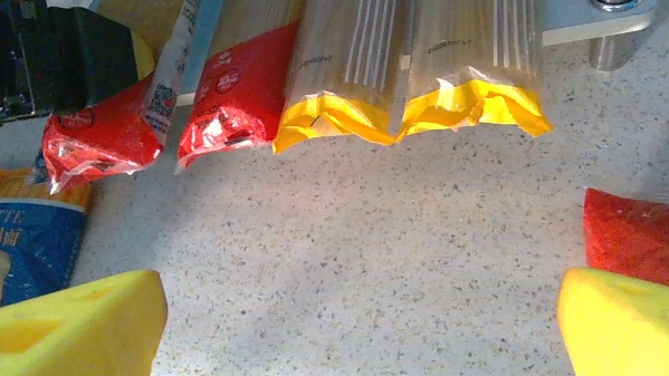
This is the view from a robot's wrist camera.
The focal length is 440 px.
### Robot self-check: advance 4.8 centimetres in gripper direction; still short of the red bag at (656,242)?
Yes.

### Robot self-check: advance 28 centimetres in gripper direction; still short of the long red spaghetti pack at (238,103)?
No.

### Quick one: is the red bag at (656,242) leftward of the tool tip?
No.

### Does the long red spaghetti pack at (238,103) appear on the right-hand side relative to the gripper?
No.

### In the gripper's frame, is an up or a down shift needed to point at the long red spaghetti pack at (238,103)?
Down.

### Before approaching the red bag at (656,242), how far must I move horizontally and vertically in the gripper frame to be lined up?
14.8 centimetres right, then 7.3 centimetres down.

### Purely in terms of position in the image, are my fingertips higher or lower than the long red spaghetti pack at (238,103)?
Lower.

